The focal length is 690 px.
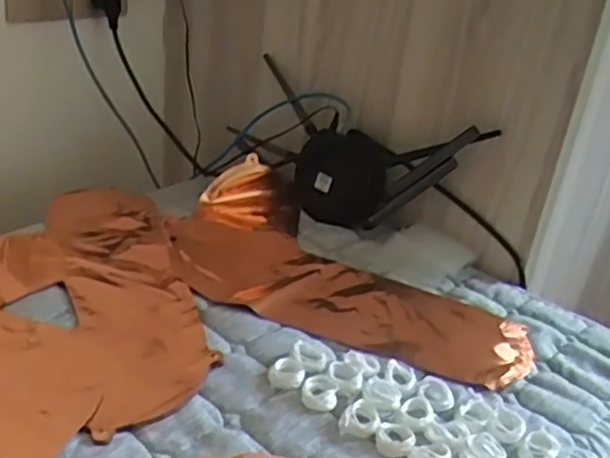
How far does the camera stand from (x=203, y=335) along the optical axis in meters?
0.605

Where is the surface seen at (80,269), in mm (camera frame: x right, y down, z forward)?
(-218, 39, 668)

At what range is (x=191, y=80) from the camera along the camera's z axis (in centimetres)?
97.5

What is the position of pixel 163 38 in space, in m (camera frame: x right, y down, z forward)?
(-0.204, -0.274, 0.995)

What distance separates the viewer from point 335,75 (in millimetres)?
824

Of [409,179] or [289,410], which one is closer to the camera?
[289,410]

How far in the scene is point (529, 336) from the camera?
25.81 inches

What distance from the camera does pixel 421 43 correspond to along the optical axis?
29.03 inches

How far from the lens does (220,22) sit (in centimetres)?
92.3

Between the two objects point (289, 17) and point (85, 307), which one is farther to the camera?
point (289, 17)

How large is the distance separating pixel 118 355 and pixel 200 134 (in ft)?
1.532

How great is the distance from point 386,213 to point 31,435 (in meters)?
0.440

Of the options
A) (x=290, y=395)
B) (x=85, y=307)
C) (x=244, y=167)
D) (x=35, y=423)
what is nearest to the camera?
(x=35, y=423)

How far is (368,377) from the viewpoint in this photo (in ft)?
1.872

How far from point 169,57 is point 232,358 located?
1.839 feet

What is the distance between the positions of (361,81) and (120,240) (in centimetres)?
32.9

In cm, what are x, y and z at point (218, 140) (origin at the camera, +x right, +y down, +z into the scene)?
(-11.9, -12.2, 95.0)

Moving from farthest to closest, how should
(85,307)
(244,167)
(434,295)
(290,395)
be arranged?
(244,167), (434,295), (85,307), (290,395)

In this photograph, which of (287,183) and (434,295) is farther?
(287,183)

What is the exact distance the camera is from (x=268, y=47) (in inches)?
34.50

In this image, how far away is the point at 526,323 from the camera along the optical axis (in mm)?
675

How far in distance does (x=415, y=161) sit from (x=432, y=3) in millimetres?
164

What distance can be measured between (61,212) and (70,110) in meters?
0.161
